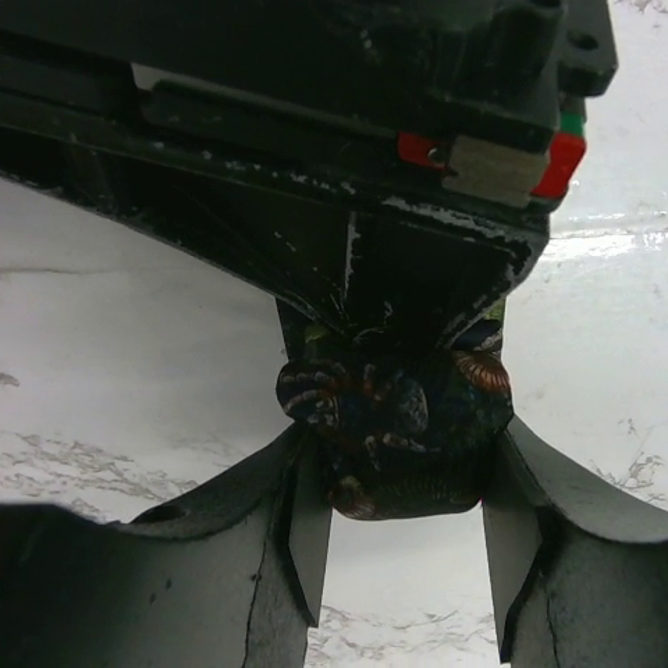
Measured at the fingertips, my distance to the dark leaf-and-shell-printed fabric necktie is 5 centimetres.
